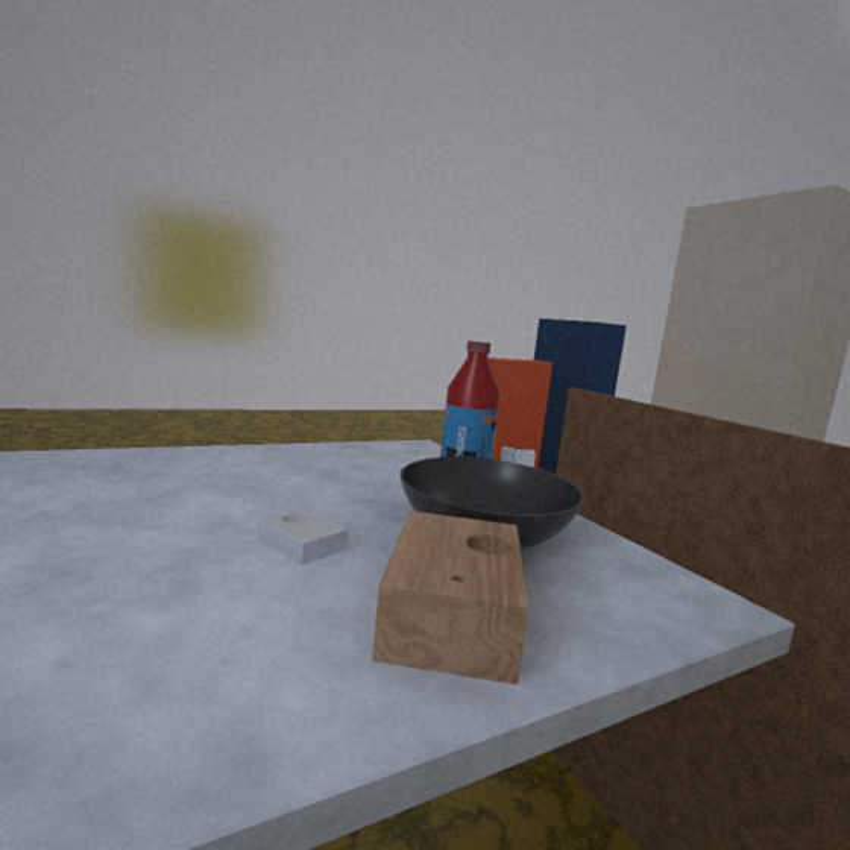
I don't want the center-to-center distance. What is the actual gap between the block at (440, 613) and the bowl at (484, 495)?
6 millimetres

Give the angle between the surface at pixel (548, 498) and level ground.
57 deg

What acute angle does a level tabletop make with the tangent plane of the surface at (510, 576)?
0 deg

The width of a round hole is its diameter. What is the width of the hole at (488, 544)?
37 millimetres

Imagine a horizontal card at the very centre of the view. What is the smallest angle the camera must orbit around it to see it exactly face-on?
79 deg

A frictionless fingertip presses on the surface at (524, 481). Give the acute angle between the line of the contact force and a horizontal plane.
27 deg

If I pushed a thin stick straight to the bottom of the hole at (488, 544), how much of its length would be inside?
11 millimetres

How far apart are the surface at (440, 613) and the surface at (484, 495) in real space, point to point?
311 millimetres

